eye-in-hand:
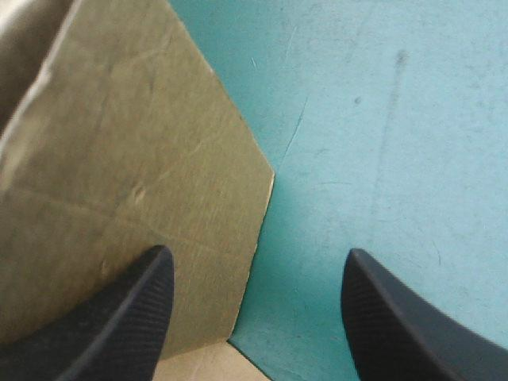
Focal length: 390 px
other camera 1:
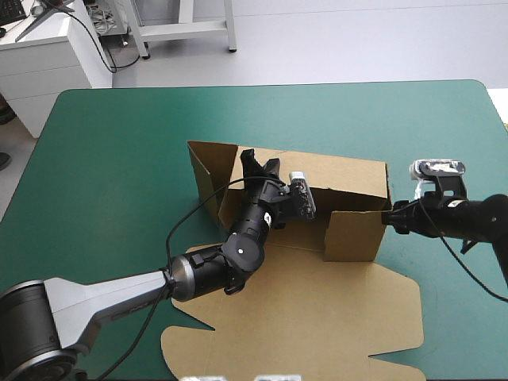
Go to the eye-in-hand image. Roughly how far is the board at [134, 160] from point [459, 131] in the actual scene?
I'd say 8 in.
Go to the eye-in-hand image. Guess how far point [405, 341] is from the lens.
3 in.
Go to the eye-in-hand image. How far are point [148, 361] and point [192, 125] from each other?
Close to 3 in.
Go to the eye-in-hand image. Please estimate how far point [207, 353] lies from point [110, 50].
~8 in
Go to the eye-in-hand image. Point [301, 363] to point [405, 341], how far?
My estimate is 6 in.
